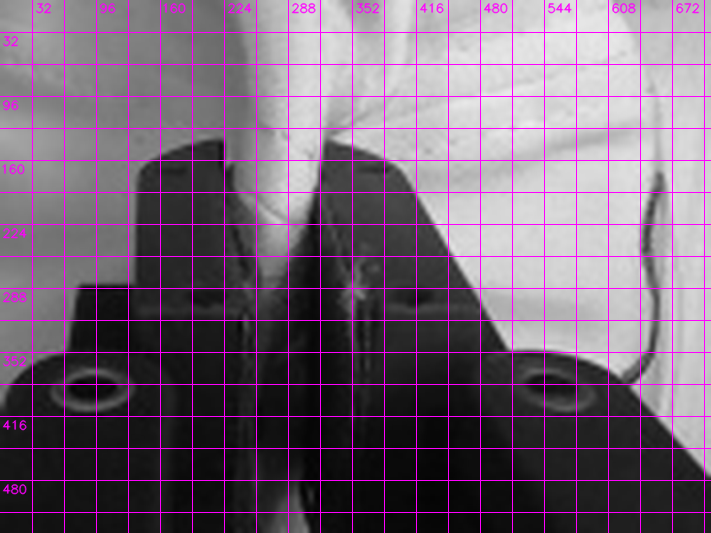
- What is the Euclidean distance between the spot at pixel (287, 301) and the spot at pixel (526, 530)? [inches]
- about 1.5 inches
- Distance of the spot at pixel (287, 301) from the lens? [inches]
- about 3.9 inches
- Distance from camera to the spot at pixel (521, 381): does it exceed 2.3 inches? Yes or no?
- yes
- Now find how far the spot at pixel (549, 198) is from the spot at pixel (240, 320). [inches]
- about 3.0 inches
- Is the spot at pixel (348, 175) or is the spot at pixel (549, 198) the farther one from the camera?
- the spot at pixel (549, 198)
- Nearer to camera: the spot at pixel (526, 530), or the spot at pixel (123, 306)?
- the spot at pixel (526, 530)
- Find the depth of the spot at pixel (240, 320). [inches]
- about 3.2 inches
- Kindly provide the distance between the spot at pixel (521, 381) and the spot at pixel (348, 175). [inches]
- about 1.4 inches
